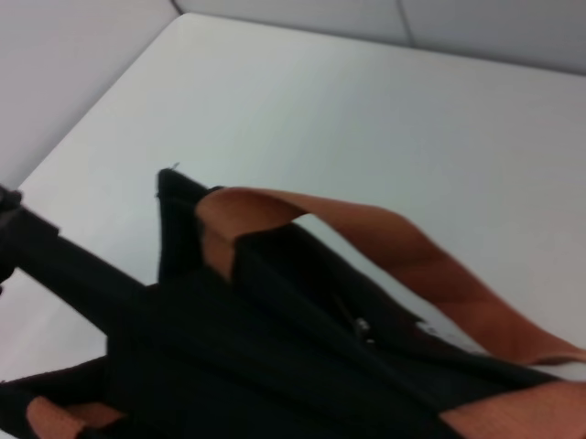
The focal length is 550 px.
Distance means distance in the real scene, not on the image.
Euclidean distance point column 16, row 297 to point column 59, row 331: 9 centimeters
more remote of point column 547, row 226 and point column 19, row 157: Point column 19, row 157
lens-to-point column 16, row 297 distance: 59 centimeters
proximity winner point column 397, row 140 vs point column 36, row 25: Point column 397, row 140
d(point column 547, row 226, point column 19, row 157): 66 centimeters
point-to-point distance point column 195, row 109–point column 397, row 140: 27 centimeters
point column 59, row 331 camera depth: 54 centimeters
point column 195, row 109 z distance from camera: 64 centimeters
